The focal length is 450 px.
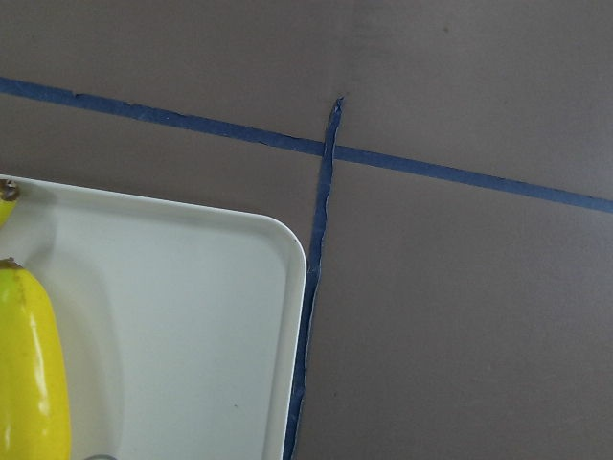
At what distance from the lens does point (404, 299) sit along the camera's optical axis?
318mm

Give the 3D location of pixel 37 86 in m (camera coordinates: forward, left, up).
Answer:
(0.276, 0.167, 0.091)

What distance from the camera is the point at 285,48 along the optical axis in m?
0.312

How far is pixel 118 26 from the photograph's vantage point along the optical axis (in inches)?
11.36

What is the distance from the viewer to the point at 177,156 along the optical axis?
0.954 ft

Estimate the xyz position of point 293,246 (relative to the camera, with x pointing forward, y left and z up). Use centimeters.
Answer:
(29.5, 0.9, -0.9)

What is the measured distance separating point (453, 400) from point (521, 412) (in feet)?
0.188

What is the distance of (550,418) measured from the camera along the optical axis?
0.337m

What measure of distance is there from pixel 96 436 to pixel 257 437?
9.7cm

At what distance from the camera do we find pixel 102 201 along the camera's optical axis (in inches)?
10.80

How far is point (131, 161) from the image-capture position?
284 millimetres

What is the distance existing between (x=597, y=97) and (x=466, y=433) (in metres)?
0.290

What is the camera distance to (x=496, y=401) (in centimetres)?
32.8

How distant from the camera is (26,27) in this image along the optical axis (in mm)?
277

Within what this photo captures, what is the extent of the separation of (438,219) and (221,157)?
16.2 centimetres

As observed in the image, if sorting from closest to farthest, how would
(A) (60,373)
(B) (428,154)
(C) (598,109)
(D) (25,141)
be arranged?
(A) (60,373) → (D) (25,141) → (B) (428,154) → (C) (598,109)

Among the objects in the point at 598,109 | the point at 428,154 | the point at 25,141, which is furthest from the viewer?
the point at 598,109

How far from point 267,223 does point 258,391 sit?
10.9 centimetres

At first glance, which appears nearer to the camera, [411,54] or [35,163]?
[35,163]

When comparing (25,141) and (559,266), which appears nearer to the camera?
(25,141)

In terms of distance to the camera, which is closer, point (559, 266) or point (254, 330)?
point (254, 330)

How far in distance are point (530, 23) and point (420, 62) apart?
0.348 feet

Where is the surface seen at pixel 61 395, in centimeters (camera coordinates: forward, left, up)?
(24.4, 13.5, -9.0)
